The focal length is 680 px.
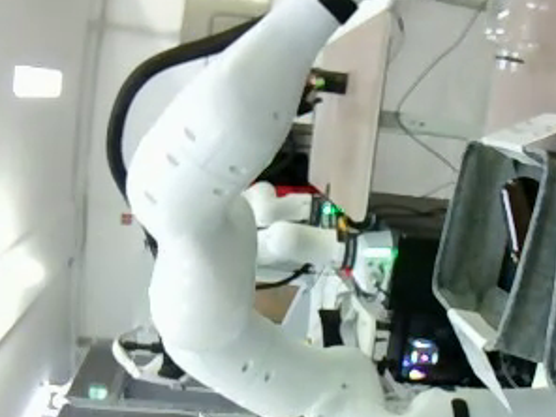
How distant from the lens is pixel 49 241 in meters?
4.993

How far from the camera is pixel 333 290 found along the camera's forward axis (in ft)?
7.491

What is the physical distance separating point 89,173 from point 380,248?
175.62 inches

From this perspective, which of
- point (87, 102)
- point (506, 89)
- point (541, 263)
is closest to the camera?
point (541, 263)

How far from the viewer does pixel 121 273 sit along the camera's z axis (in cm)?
609.7

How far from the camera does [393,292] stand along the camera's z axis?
6.511ft

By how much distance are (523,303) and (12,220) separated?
3968mm

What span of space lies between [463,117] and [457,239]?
164.1 centimetres

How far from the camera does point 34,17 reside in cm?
425.0

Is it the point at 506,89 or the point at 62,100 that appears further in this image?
the point at 62,100

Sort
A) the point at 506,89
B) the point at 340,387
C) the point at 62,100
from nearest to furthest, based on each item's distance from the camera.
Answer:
the point at 340,387 → the point at 506,89 → the point at 62,100

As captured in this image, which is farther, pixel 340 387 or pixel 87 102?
pixel 87 102

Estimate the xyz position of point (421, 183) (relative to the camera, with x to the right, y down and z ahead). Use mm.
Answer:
(493, -91, 2325)

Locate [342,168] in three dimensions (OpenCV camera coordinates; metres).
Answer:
(0.208, -0.132, 2.216)

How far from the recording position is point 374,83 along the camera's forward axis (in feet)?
6.539

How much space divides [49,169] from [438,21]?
10.786 feet

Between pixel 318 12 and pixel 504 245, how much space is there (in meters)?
0.514

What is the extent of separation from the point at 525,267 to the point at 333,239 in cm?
136.1

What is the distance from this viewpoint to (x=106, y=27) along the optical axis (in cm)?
595.3

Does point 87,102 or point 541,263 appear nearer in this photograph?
point 541,263

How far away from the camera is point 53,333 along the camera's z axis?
5.136 metres

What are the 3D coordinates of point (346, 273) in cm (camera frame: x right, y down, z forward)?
(21.5, 20.4, 214.3)

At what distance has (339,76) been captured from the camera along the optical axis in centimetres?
233.9
